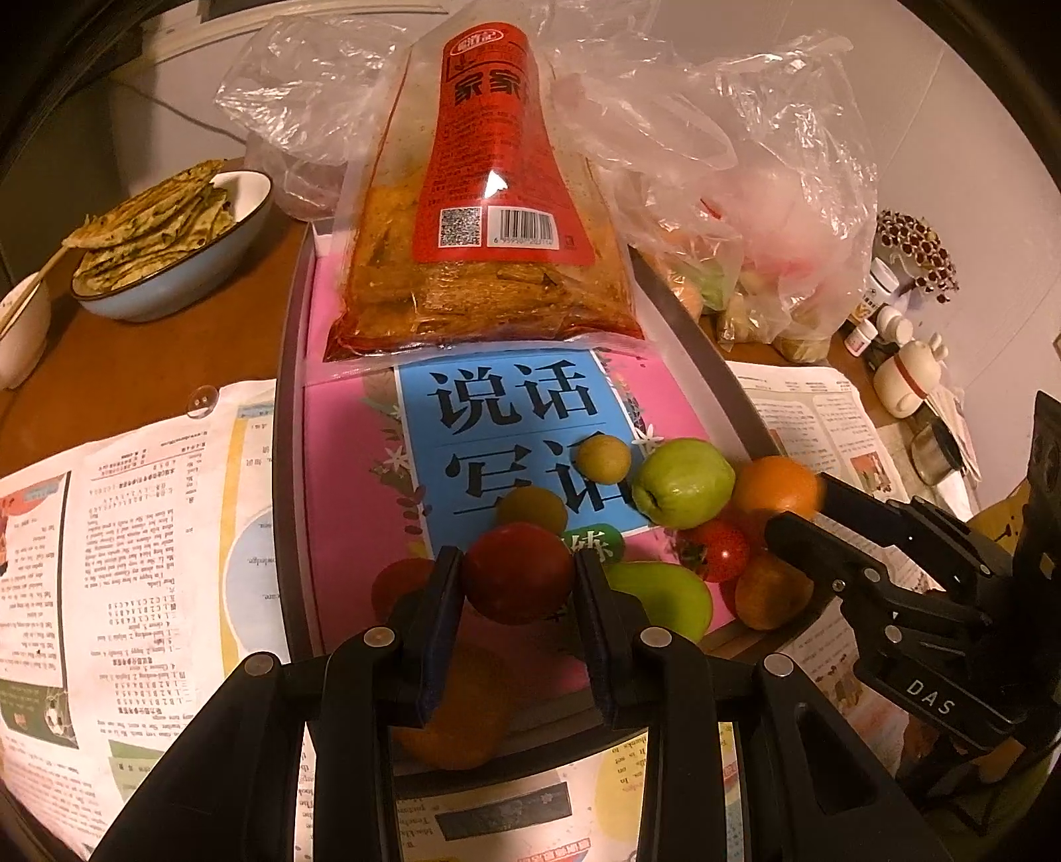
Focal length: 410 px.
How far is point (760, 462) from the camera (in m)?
0.168
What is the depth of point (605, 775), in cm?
12.6
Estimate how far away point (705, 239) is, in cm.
22.6
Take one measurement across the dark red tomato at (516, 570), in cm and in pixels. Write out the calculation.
True size ≈ 2.8 cm
Edge pixels: (503, 525), (532, 620)
Size in pixels = √((532 − 503)² + (620 − 525)²) = 99 px
